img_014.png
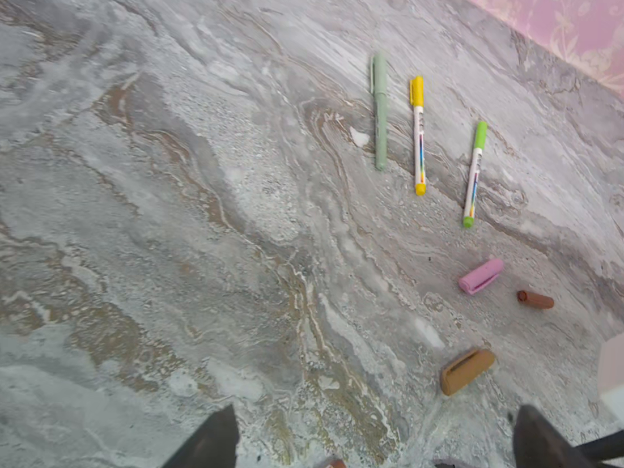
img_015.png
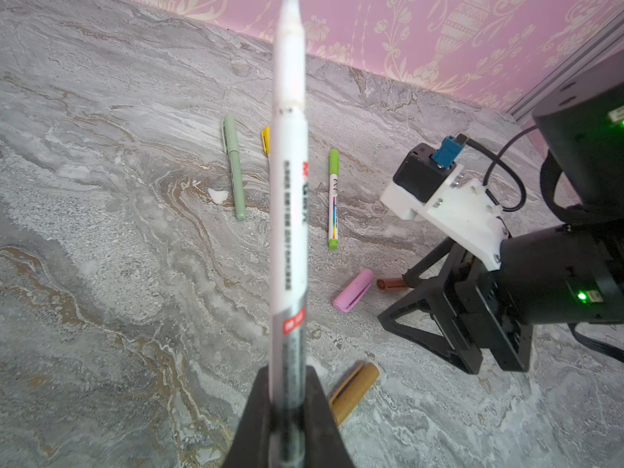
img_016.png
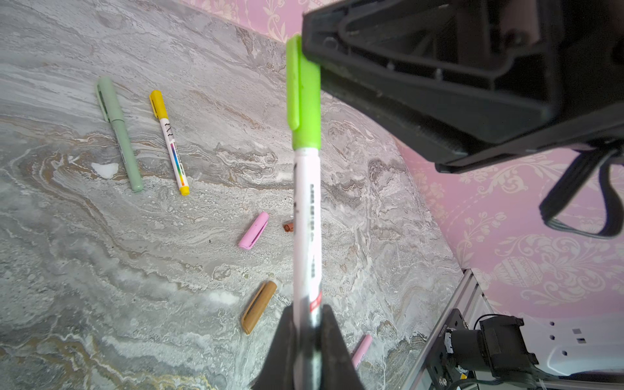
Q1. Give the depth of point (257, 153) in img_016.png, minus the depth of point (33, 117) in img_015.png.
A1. 134mm

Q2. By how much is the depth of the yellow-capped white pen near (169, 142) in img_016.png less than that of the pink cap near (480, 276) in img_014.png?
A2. 67mm

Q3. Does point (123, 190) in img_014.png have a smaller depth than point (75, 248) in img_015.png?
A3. No

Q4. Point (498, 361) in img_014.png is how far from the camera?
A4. Approx. 327mm

